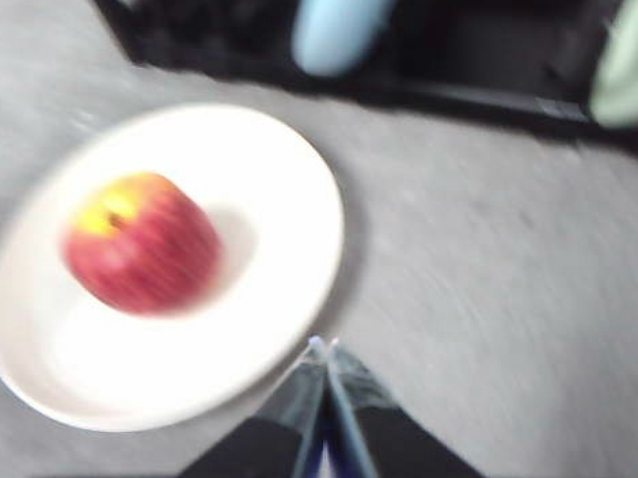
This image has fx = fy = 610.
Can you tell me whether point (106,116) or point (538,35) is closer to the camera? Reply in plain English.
Between point (106,116) and point (538,35), the lens is nearest to point (538,35).
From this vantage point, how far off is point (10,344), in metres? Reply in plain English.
The estimated depth of point (10,344) from the camera is 0.322 m.
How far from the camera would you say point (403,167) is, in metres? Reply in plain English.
As far as I can tell, point (403,167) is 0.354 m from the camera.
